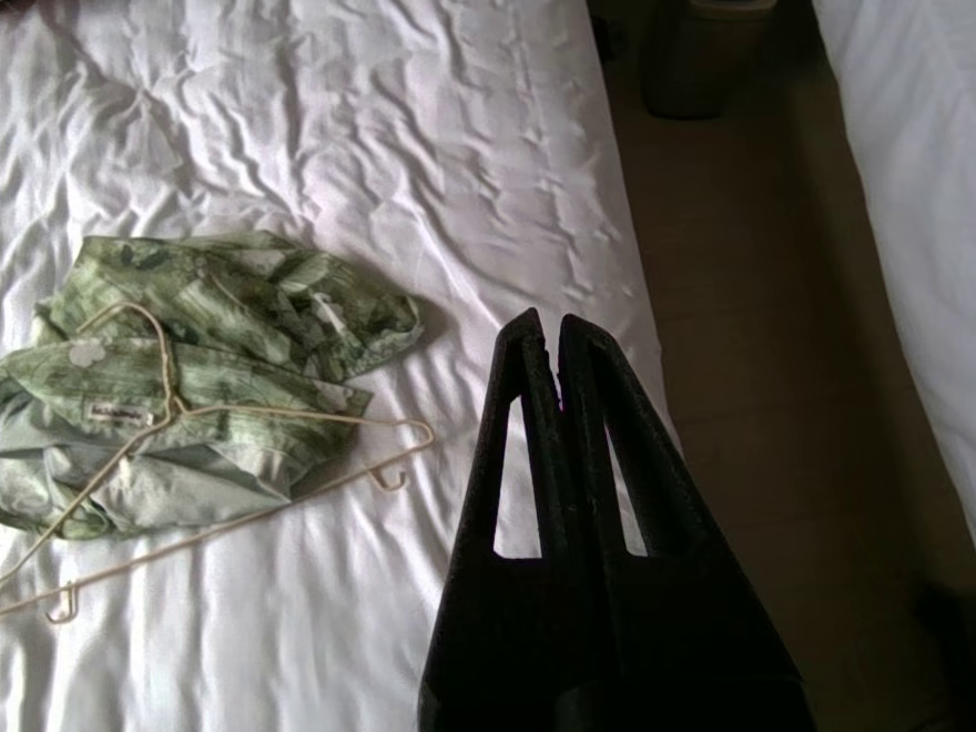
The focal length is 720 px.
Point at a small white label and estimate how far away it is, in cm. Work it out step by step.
Location: (111, 413)
Endpoints: (86, 408), (153, 418)
Apparent size = √((153 - 86)² + (418 - 408)²) = 68 px
Real size ≈ 5.5 cm
Depth = focal length × real size / apparent size = 720 × 5.5 / 68 = 58.2 cm
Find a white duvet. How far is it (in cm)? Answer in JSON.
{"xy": [343, 104], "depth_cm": 79.3}
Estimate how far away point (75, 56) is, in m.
0.809
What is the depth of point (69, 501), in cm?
61.8
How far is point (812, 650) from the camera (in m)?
1.188
